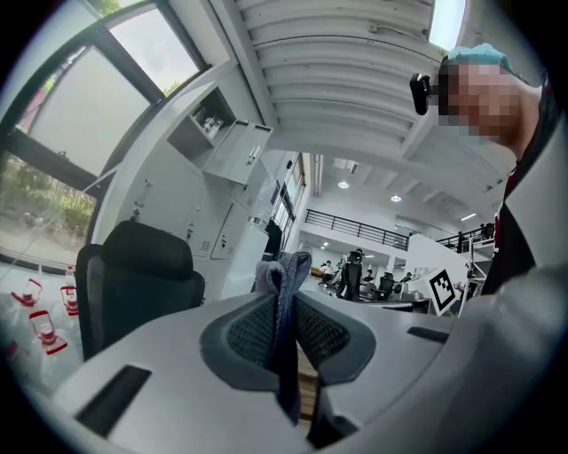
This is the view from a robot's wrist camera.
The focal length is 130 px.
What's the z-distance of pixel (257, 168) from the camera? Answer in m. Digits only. 1.156
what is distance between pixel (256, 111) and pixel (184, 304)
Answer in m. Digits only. 2.127
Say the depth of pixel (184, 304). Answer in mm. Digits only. 471
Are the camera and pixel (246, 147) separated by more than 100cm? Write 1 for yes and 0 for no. 0
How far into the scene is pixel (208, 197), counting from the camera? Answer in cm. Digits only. 73.3
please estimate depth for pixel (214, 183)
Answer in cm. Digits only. 74.5
